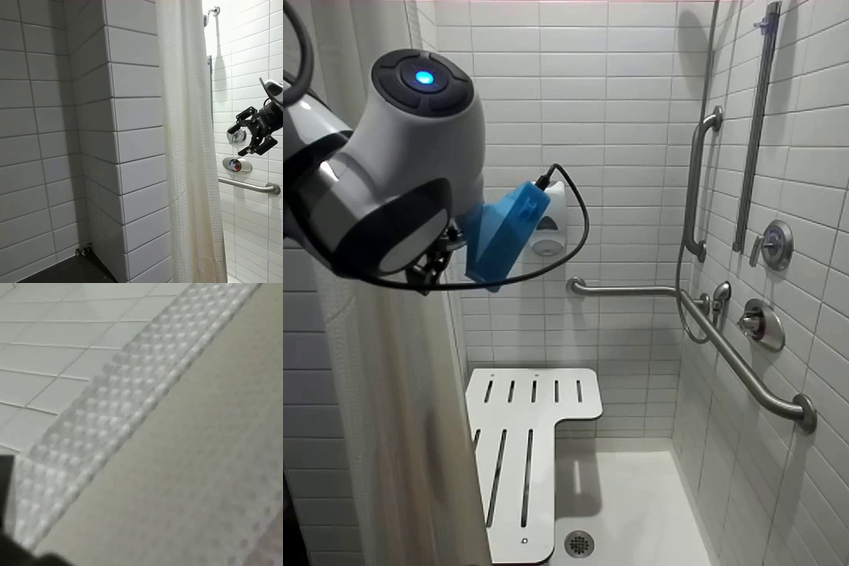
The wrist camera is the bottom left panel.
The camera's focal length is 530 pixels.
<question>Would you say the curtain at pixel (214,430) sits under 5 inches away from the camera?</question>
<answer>No.</answer>
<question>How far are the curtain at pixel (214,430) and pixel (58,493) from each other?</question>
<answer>3.5 inches.</answer>
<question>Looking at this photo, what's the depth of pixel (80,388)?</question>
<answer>29.1 inches.</answer>
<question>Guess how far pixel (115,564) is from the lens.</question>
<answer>9.2 inches.</answer>
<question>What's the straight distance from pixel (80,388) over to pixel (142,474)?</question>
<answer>19.7 inches.</answer>
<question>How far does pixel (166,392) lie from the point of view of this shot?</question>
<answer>9.8 inches.</answer>
